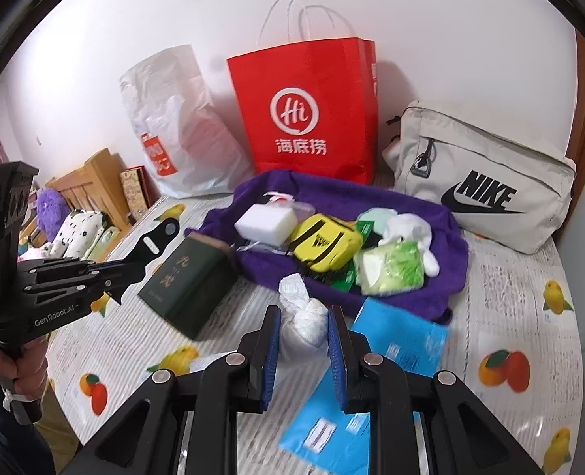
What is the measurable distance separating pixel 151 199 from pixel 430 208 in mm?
913

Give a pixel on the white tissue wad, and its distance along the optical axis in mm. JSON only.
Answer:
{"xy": [302, 321], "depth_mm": 108}

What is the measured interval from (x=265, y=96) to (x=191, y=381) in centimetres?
40.5

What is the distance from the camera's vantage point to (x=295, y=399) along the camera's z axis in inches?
7.96

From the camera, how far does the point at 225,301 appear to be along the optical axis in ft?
0.99

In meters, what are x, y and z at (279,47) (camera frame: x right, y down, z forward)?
(-0.023, -0.289, 0.285)

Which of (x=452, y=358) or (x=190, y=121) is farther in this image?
(x=190, y=121)

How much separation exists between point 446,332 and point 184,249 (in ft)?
1.02

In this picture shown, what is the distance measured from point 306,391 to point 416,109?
0.41 meters

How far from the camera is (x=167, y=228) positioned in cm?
19.4

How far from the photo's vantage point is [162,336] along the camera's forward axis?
0.903 ft

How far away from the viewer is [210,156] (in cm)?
42.8

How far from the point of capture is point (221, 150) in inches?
17.31

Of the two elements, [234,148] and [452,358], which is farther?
[234,148]

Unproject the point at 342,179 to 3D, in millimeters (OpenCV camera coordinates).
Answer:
(85, -100, 405)

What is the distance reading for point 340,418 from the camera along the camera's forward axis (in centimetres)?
13.8

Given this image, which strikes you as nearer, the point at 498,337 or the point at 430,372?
the point at 430,372

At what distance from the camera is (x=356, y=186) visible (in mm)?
382

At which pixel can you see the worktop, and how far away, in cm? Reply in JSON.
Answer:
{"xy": [508, 298], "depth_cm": 22.0}
